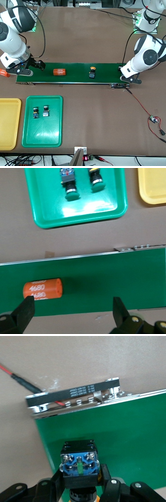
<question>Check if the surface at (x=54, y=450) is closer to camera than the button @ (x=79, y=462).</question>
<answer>No.</answer>
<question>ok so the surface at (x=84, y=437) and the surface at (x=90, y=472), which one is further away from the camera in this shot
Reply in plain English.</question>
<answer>Farther: the surface at (x=84, y=437)</answer>
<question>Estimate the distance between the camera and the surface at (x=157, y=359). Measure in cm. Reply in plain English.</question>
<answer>I'd say 21.5 cm.</answer>
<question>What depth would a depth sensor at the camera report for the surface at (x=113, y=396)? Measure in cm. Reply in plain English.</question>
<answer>It's 18.6 cm away.</answer>
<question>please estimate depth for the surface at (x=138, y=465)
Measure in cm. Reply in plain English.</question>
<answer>That's 18.7 cm.</answer>
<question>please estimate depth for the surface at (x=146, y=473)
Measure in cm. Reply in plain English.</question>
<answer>It's about 19.0 cm away.</answer>
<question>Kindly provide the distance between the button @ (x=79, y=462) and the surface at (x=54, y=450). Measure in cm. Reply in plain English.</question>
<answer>Around 5.8 cm, point to point.</answer>
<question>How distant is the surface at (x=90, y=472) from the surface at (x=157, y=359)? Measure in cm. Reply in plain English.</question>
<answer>Somewhere around 20.9 cm.</answer>
